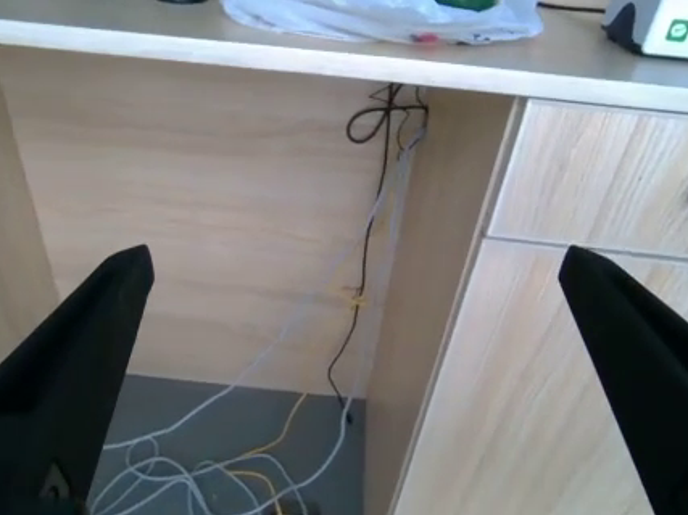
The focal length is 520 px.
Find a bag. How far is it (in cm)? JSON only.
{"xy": [356, 13], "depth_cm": 42.9}
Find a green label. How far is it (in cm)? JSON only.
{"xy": [679, 31], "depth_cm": 47.6}
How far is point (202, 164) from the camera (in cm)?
105.3
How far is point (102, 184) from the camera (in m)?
1.101
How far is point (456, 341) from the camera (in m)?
0.602
